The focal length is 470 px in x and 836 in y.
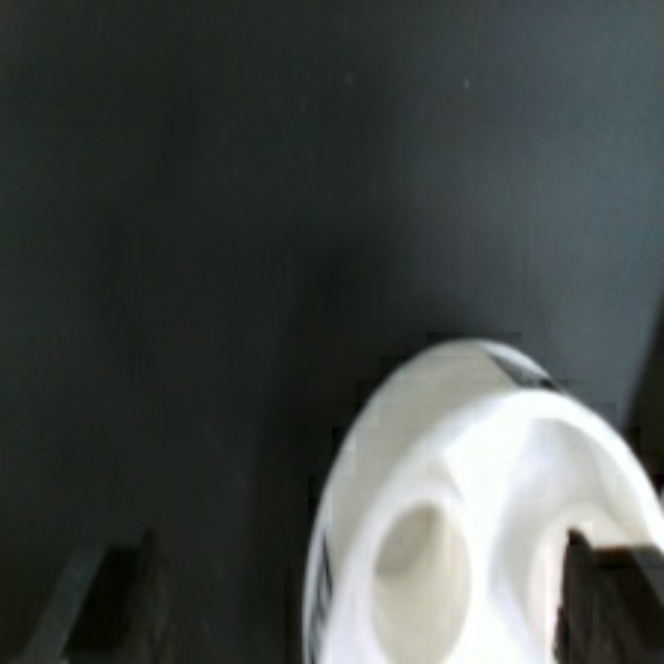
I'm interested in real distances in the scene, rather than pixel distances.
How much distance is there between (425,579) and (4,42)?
136 mm

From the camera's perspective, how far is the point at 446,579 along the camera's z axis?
0.127m

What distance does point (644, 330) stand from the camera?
14.6 centimetres

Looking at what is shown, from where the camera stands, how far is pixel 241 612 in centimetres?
14.2

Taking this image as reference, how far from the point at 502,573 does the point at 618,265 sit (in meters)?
0.063

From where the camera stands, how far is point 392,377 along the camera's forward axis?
0.137m

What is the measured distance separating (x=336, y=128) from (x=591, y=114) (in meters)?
0.074

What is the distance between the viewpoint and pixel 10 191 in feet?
0.398

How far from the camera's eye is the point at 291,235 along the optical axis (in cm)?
13.1

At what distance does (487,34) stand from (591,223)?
1.78 inches

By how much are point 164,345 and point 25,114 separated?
4.7 centimetres

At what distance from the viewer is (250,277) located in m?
0.131

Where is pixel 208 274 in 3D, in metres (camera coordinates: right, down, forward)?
(-0.035, -0.008, 0.129)

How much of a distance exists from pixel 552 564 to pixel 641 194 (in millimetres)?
68

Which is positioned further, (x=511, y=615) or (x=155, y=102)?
(x=511, y=615)

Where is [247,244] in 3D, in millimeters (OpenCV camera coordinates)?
(-25, -13, 130)

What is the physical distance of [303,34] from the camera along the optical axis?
0.124m

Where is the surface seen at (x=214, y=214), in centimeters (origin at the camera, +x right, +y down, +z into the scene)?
(-3.3, -1.7, 12.8)

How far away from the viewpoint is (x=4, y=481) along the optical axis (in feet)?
0.427
